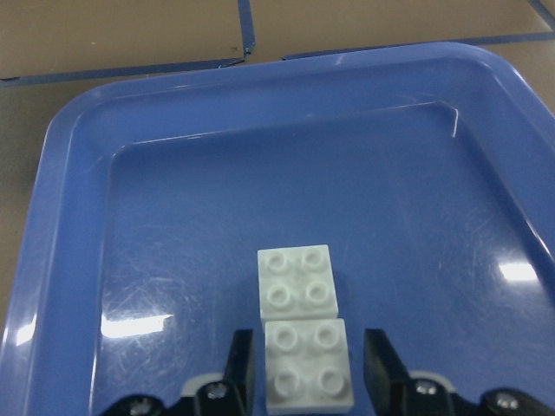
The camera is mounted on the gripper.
Query: Compare the depth of the point at (525, 370) and the point at (13, 158). Which is farther?
Result: point at (13, 158)
Query: Compare the depth of the point at (457, 374) and the point at (391, 188). Which is farther?
Result: point at (391, 188)
Query: Compare the depth of the point at (101, 154) and the point at (90, 30). Which is farther?
Result: point at (90, 30)
Query: Give the depth of the point at (136, 69) relative to the camera. Measure in cm. No need to be exact.
Result: 29
Query: Estimate the distance that separates the point at (391, 188) and the point at (136, 69). Measure in cm. No need to be exact.
Result: 20
Query: How far is the point at (90, 30) from the point at (13, 158)? Measure in cm. No need to be exact.
Result: 13
